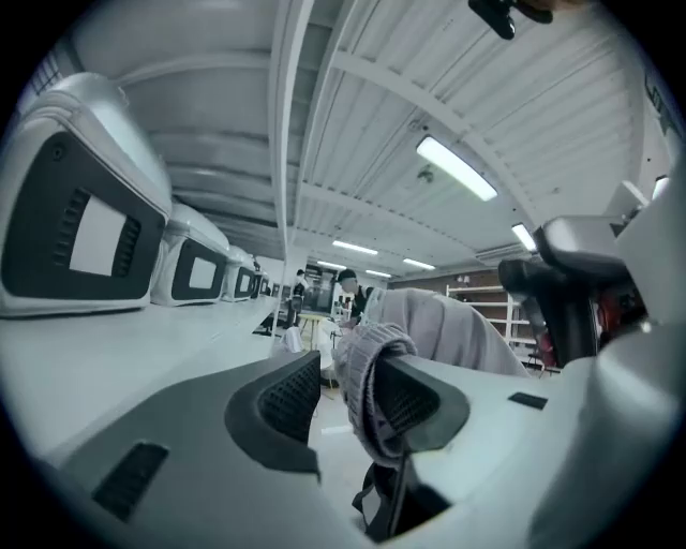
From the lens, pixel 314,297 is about 506 centimeters away.
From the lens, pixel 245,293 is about 76 centimeters away.
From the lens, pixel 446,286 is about 447 centimeters away.
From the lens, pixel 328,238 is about 448 centimeters away.
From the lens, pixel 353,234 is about 415 centimeters away.
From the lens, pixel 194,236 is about 30 centimeters away.
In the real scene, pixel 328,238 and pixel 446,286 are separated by 383 centimeters, point to point.
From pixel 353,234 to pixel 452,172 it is 296 centimeters.
